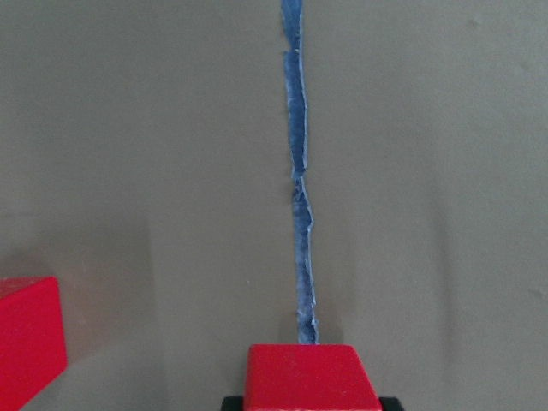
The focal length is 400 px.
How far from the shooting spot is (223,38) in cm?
18.3

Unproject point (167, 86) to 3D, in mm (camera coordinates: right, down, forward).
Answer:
(-51, -55, 187)

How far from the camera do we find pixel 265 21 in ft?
0.594

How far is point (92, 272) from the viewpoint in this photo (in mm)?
198

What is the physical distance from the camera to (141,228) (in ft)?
0.637

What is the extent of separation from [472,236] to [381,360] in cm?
7.3

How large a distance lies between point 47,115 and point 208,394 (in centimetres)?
15.9

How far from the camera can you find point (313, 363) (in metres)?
0.154

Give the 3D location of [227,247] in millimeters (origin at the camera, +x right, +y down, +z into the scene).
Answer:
(-23, 21, 192)

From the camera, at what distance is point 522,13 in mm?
173

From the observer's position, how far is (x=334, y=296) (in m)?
0.191

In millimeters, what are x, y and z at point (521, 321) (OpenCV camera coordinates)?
(117, 55, 187)

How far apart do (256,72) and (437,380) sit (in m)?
0.171

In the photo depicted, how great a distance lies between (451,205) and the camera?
0.602 feet

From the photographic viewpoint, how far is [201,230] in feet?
0.631

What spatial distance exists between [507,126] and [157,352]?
0.199 m

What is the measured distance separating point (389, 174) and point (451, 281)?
0.059 meters

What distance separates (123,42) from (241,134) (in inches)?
2.76
